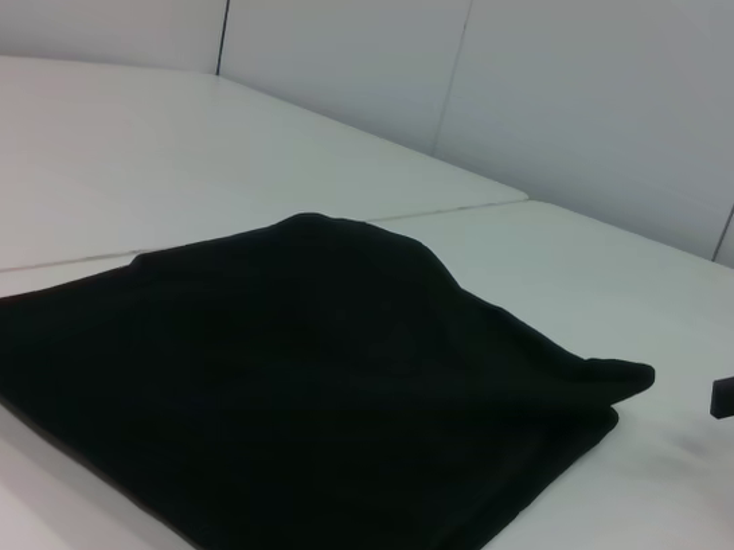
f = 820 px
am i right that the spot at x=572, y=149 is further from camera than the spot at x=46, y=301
yes
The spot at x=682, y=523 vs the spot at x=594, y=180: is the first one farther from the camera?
no
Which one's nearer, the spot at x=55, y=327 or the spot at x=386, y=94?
the spot at x=55, y=327
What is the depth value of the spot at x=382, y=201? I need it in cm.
78 centimeters
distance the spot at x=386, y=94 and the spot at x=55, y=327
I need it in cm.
74 centimeters
